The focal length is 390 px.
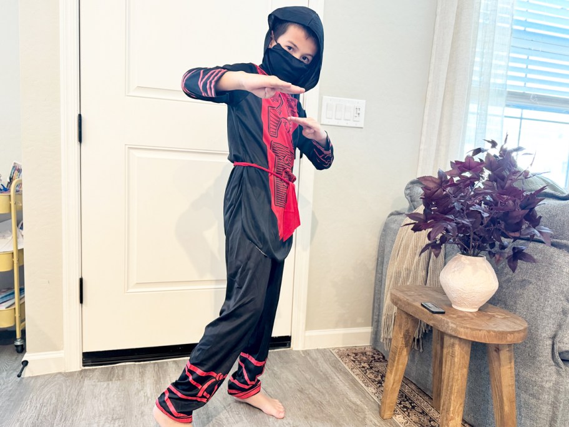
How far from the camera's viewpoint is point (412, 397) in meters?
1.53

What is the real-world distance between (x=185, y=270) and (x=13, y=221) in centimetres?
70

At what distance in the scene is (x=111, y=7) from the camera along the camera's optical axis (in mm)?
1529

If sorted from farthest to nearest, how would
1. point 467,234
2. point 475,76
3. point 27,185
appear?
point 475,76, point 27,185, point 467,234

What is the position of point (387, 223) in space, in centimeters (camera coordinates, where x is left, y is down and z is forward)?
(-50, 5, 191)

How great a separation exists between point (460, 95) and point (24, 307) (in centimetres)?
220

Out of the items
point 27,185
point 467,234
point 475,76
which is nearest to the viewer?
point 467,234

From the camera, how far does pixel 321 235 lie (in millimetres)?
1908

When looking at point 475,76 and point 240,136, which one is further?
point 475,76

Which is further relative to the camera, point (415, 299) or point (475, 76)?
point (475, 76)

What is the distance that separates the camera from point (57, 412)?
133 cm

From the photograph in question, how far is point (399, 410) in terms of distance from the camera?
1.44 m

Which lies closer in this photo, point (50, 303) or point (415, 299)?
point (415, 299)

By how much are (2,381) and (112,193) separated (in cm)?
82

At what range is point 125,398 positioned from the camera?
1.43 metres

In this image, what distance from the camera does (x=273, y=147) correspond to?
1216mm

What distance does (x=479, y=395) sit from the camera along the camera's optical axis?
1.31 metres

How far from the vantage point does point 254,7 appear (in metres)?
1.69

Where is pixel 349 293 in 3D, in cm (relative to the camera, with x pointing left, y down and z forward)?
(-32, 40, 198)

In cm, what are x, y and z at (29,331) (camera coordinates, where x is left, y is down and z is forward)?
(102, 47, 158)

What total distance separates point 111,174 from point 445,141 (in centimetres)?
155

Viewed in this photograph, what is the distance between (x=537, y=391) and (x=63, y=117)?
1854 millimetres

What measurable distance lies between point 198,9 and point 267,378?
1.55 m
